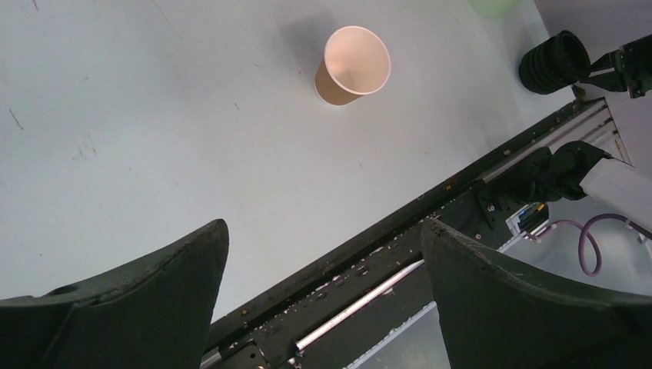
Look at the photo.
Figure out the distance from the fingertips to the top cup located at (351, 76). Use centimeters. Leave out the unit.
40.1
